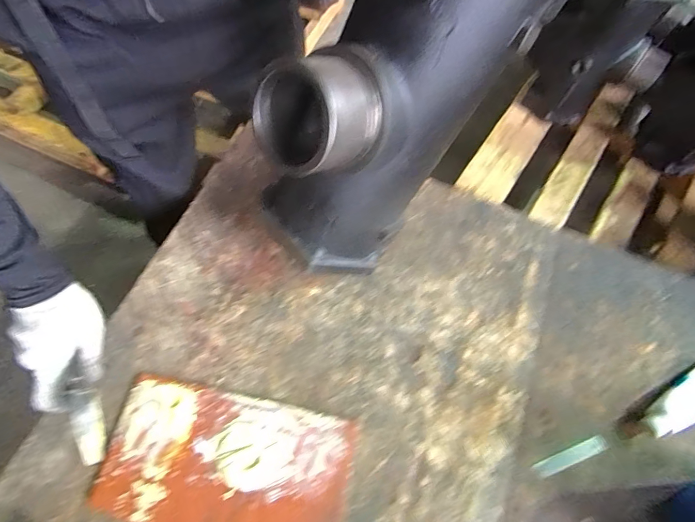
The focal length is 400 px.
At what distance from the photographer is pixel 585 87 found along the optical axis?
112.4 centimetres

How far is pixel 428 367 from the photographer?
1.843 ft

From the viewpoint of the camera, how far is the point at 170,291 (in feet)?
1.912

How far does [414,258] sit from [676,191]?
101.6 centimetres

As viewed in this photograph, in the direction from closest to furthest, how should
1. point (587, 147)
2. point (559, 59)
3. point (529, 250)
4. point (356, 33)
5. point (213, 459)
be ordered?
point (356, 33) → point (213, 459) → point (529, 250) → point (559, 59) → point (587, 147)

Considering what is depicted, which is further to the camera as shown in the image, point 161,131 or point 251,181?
point 251,181

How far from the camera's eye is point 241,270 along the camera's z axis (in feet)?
1.980

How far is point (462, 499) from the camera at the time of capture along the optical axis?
50.5cm

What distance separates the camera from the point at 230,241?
2.029 feet

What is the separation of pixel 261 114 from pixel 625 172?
1.177 metres

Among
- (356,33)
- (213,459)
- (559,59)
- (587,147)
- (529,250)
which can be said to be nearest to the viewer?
(356,33)

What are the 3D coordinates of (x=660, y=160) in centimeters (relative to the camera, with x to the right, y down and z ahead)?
(91.5, -29.5, 117.0)

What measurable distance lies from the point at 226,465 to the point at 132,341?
215mm

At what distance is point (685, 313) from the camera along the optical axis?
0.601 m

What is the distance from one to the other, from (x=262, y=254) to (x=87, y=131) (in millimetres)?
291

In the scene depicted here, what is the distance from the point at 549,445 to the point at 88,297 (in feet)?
1.908

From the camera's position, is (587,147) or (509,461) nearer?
(509,461)

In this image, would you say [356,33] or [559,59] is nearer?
[356,33]

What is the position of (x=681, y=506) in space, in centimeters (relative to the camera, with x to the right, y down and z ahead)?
(40.1, 29.3, 50.3)

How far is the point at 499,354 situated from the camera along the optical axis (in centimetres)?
57.3

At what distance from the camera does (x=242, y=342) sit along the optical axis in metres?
0.562

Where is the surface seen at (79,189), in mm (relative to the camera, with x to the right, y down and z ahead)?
(-789, -212, 1131)

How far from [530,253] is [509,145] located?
25.59 inches
